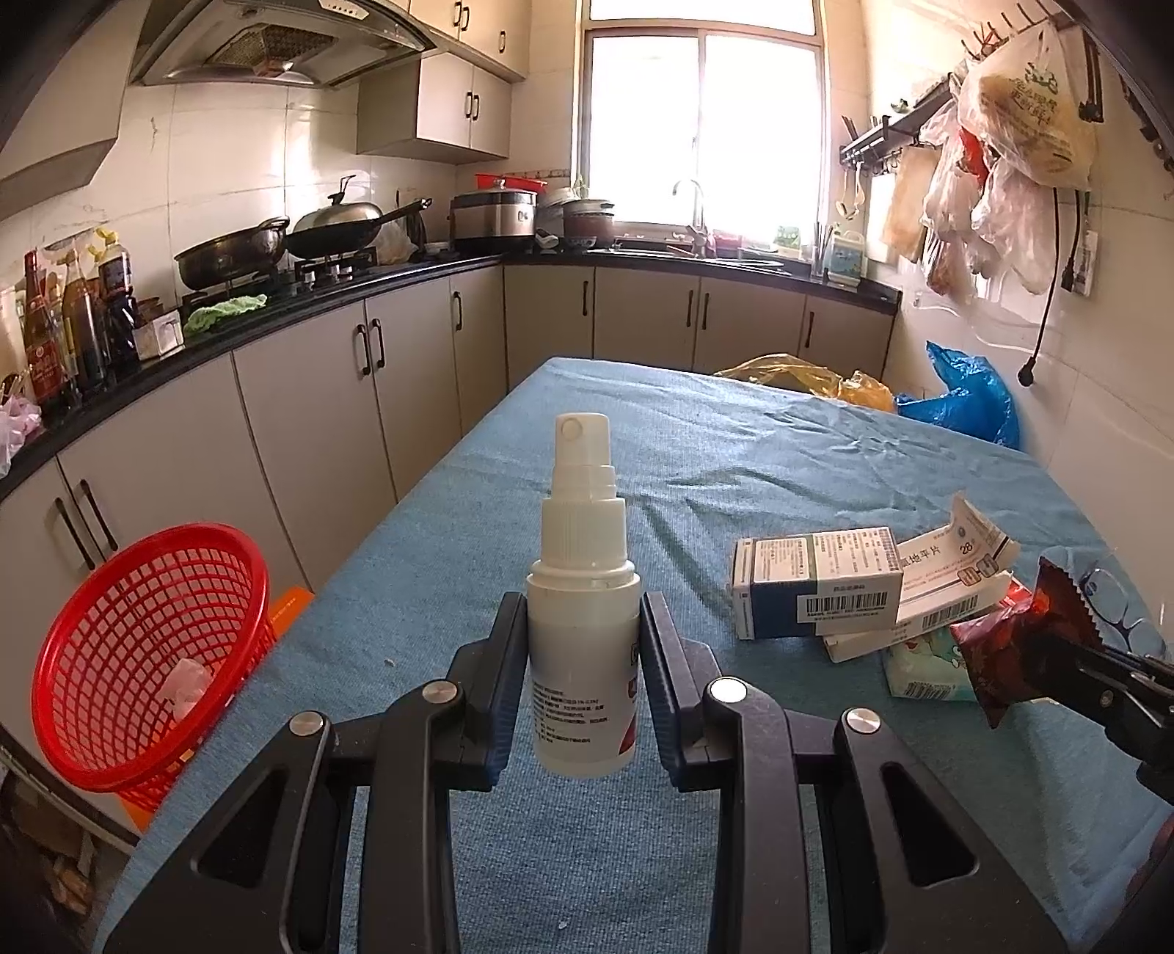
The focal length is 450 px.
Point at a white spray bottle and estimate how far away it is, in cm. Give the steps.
Location: (584, 624)
Endpoints: (526, 595), (640, 595)
Size in pixels = 640 - 526 = 114 px
Actual size ≈ 2.8 cm
Depth = focal length * actual size / size in pixels = 450 * 2.8 / 114 = 11.1 cm
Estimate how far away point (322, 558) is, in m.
0.950
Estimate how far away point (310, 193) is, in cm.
109.5
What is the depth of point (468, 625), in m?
0.194
